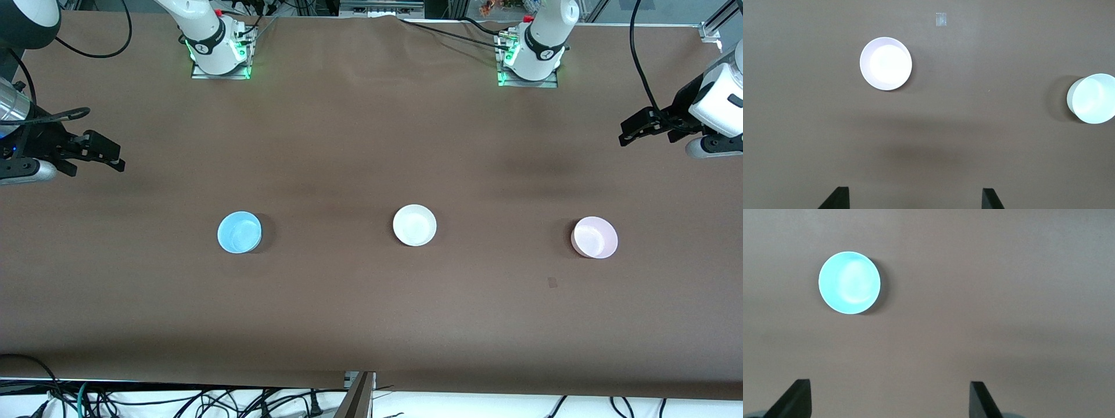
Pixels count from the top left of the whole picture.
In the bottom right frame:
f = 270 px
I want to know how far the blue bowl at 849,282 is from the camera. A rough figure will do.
56 cm

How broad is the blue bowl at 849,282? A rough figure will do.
12 cm

